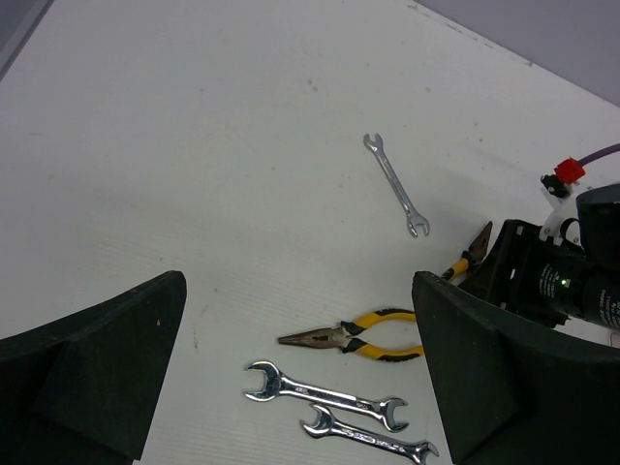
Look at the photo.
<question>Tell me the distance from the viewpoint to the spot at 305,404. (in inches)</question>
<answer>about 14.8 in</answer>
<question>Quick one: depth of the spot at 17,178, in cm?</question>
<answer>about 34.9 cm</answer>
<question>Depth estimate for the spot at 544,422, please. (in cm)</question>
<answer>about 6.7 cm</answer>
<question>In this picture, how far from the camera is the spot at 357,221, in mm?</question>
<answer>about 450 mm</answer>
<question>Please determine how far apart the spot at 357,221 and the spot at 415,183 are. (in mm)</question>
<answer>about 103 mm</answer>
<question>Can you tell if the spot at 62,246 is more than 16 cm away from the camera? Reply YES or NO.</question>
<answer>YES</answer>
